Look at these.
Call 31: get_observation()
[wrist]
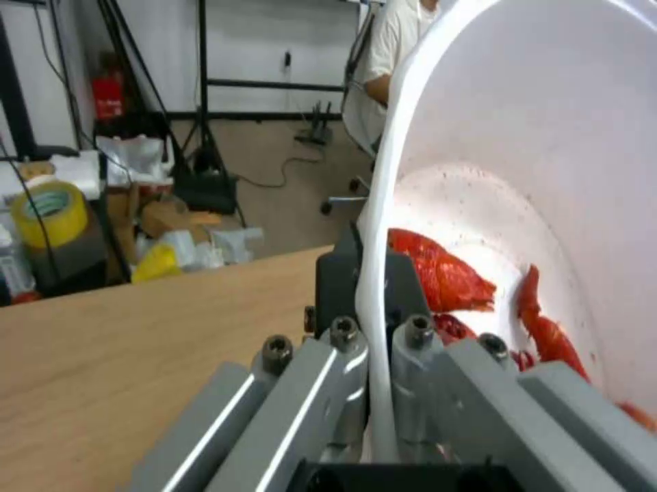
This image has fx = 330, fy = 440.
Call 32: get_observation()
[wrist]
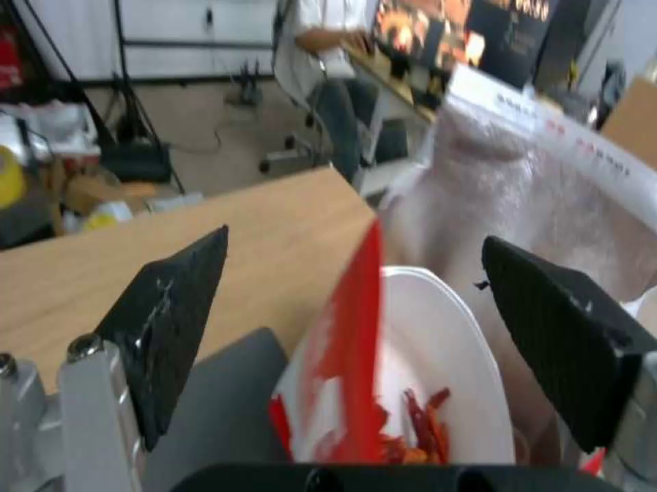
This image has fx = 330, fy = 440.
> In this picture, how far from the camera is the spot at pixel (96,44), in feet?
Depth: 7.4 ft.
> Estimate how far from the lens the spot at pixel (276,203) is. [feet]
I'd say 2.3 ft.
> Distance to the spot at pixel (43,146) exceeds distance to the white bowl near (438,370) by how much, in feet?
Something like 3.1 ft.
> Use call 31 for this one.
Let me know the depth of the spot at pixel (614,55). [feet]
0.6 ft from the camera.
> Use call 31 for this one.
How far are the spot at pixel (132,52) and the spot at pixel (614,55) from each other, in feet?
8.8 ft
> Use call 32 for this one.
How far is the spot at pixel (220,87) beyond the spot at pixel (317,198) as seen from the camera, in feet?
7.2 ft farther.
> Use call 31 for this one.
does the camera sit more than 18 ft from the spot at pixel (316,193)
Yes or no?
no
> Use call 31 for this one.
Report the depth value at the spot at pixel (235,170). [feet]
Estimated at 7.9 ft.
